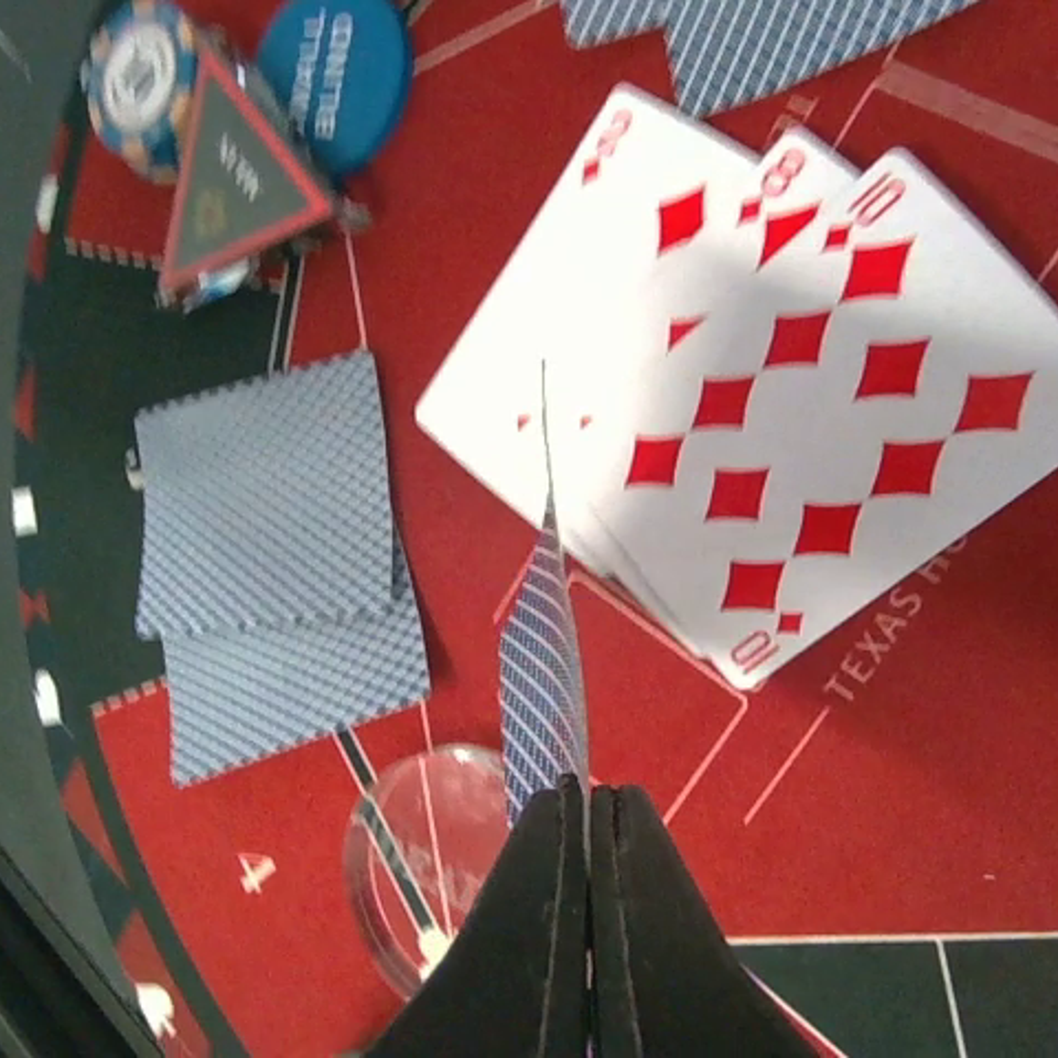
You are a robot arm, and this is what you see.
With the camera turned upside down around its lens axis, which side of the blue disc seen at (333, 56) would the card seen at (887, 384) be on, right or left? left
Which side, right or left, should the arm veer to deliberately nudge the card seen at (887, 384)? right
